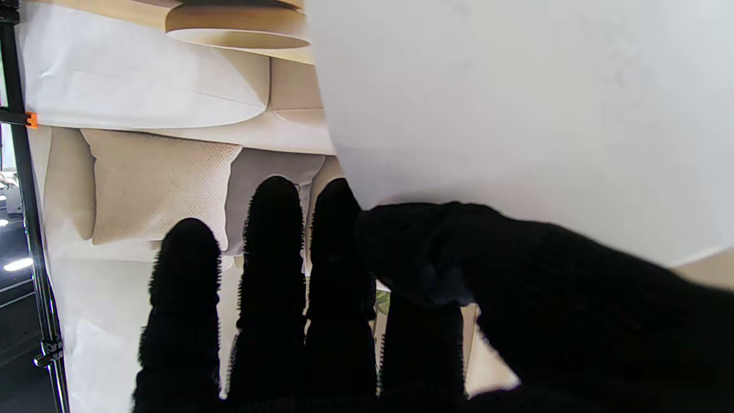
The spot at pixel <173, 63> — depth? 478 mm
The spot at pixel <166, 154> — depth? 510 mm
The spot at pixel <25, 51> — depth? 466 mm
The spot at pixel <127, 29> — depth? 460 mm
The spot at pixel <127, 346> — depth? 551 mm
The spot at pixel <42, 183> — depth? 508 mm
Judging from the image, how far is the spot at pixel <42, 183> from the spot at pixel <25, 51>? 203 mm
